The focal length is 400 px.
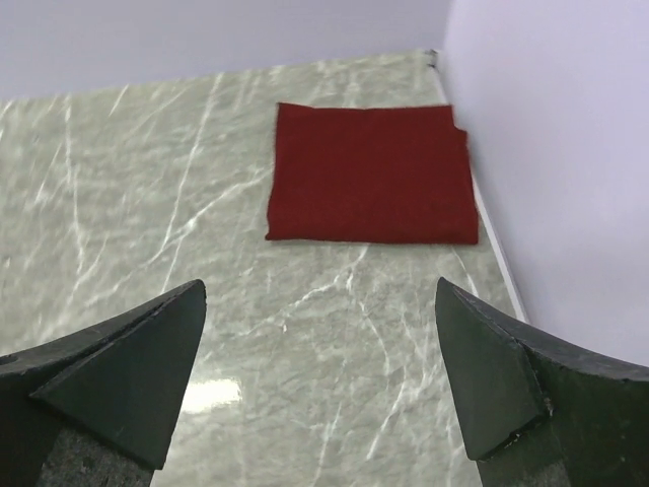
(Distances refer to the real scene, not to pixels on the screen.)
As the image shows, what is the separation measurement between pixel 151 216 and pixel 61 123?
0.24m

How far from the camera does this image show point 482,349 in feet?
0.33

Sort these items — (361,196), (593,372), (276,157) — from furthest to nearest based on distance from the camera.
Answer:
(276,157) → (361,196) → (593,372)

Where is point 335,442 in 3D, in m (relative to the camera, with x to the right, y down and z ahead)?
(0.003, 0.200, 0.394)

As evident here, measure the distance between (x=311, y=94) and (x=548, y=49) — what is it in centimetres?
33.3

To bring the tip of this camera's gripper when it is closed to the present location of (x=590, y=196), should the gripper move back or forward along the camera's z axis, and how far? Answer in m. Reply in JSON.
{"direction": "forward", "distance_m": 0.189}

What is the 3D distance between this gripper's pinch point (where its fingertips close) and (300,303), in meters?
0.32

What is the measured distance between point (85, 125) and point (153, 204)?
0.19 metres

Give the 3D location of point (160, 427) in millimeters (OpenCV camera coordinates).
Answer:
(-49, 53, 111)

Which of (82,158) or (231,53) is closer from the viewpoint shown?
(82,158)

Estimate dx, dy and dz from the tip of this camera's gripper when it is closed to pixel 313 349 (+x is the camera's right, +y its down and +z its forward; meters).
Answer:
(-0.015, 0.099, 0.286)

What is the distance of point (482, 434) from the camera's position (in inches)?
4.03

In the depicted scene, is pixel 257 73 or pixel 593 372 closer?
pixel 593 372

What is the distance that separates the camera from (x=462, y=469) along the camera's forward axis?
38.1 cm

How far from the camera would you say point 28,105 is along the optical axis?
61.2cm

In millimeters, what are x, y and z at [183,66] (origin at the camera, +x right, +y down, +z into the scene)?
(-232, -272, 615)

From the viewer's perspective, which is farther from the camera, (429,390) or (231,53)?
(231,53)

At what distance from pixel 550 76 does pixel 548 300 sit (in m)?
0.23

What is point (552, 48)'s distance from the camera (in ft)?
1.18

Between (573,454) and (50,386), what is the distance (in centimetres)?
9.0

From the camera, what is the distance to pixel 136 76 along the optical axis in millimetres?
617

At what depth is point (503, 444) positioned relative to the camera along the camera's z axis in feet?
0.29

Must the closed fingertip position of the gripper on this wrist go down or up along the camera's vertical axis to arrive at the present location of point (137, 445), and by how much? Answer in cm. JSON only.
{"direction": "down", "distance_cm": 3.3}

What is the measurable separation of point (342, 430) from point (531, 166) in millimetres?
337

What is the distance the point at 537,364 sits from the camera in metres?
0.08

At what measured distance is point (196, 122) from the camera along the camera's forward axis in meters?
0.58

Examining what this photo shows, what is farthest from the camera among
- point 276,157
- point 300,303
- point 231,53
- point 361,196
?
point 231,53
